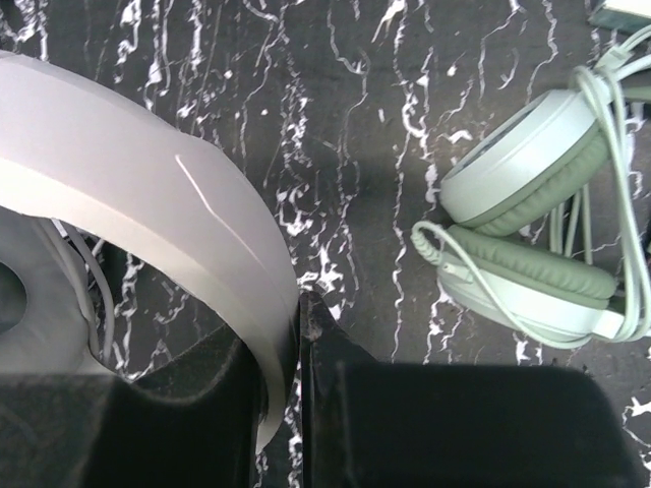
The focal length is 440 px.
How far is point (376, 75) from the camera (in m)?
0.344
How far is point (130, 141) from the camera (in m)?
0.087
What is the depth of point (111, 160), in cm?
8.2
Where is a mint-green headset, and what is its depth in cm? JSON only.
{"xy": [518, 180], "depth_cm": 23.3}
